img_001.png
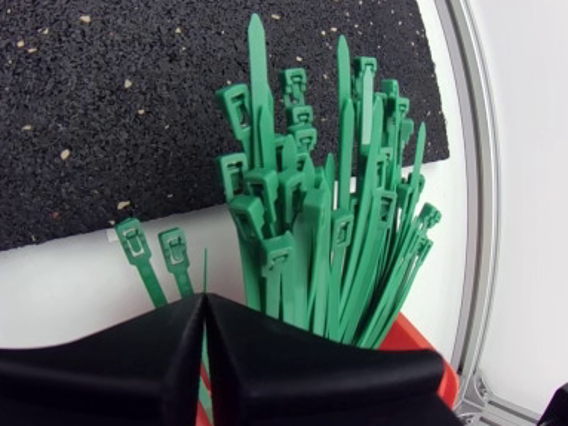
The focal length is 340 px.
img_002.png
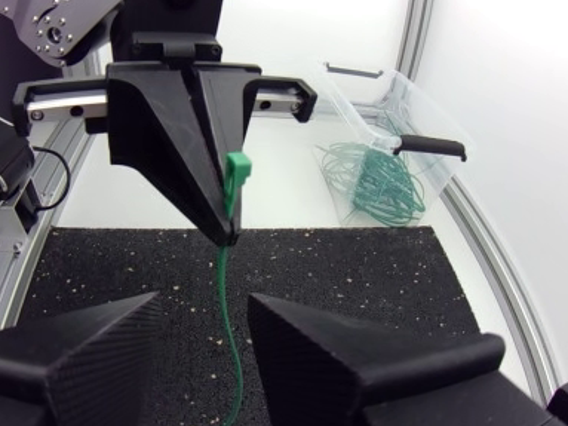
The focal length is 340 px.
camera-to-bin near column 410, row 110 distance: 56.9 centimetres
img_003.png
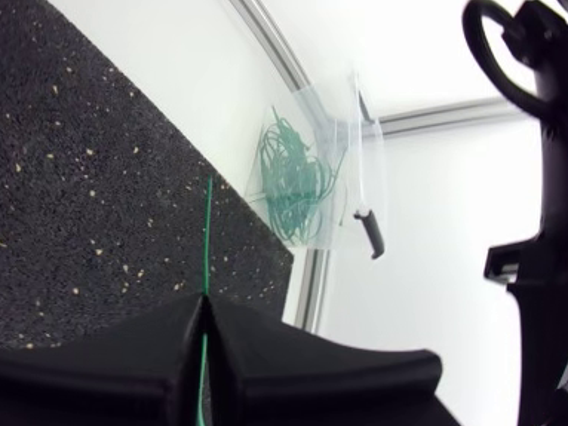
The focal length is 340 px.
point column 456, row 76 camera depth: 64.2 centimetres
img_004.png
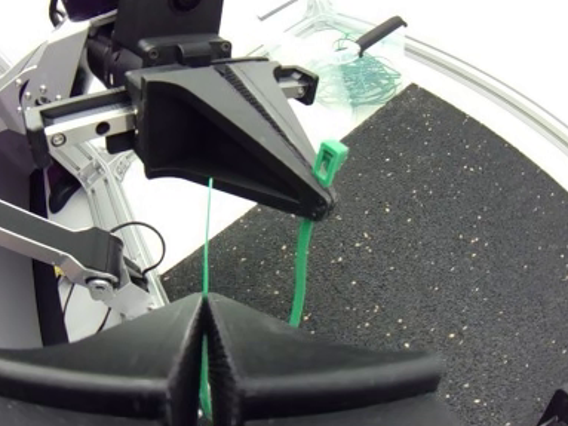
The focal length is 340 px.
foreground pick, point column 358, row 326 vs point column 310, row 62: Point column 358, row 326
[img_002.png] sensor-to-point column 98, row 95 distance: 13.4 centimetres
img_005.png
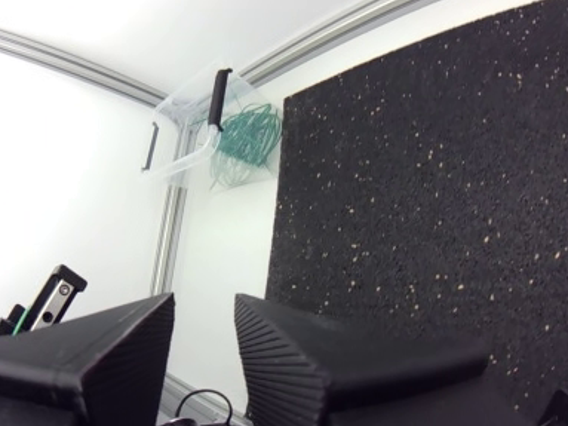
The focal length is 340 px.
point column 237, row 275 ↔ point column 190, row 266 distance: 17.8 centimetres
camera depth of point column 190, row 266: 75.2 centimetres
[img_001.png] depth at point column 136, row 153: 15.0 centimetres
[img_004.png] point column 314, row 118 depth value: 63.4 centimetres
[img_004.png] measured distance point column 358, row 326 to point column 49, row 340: 168.0 centimetres
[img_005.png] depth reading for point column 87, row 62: 68.0 centimetres
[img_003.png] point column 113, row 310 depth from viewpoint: 25.2 centimetres
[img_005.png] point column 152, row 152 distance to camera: 68.8 centimetres
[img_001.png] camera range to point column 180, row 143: 16.3 centimetres
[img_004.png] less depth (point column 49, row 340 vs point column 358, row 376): Point column 358, row 376
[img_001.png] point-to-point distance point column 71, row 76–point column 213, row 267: 13.0 centimetres
